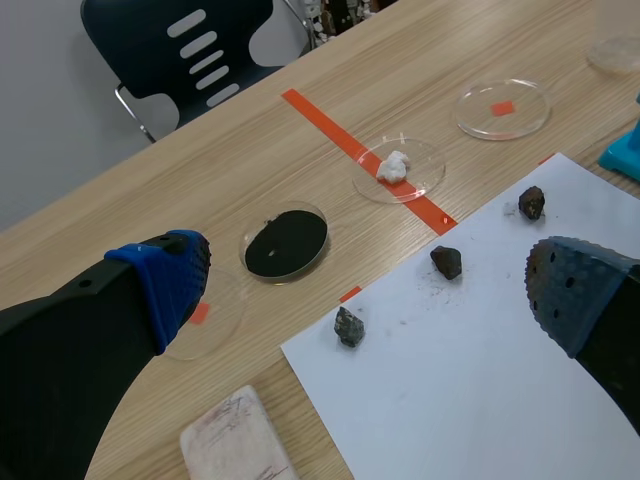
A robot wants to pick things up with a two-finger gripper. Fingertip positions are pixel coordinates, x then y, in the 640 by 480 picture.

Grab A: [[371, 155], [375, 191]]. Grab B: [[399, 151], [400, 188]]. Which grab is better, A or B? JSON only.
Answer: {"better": "B", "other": "slips"}

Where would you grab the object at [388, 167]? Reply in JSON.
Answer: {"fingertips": [[374, 166], [418, 174]]}

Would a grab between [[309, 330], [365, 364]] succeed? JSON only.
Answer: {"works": false, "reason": "slips"}

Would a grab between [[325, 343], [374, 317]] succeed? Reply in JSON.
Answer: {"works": true}

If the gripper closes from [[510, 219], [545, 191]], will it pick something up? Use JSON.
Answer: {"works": true}

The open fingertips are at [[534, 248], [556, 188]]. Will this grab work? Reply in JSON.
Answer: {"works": false, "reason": "slips"}

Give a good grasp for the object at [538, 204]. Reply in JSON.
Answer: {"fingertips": [[506, 211], [556, 205]]}

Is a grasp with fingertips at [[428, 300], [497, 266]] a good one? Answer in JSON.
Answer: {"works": false, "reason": "misses"}

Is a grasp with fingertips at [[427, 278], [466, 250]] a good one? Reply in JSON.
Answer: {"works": true}

